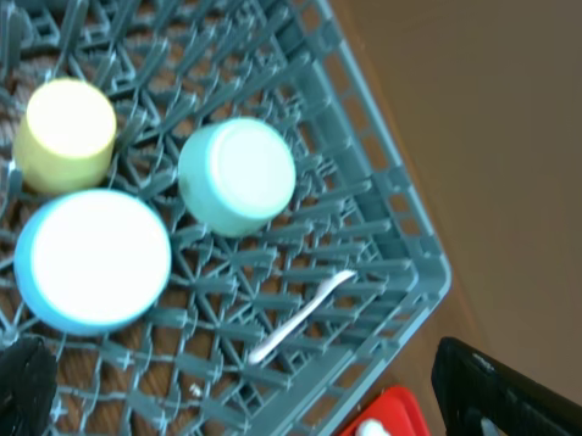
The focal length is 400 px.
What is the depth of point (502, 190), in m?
0.55
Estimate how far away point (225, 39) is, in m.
0.47
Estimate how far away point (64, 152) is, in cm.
27.8
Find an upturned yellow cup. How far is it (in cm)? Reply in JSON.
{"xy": [68, 135], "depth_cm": 27.7}
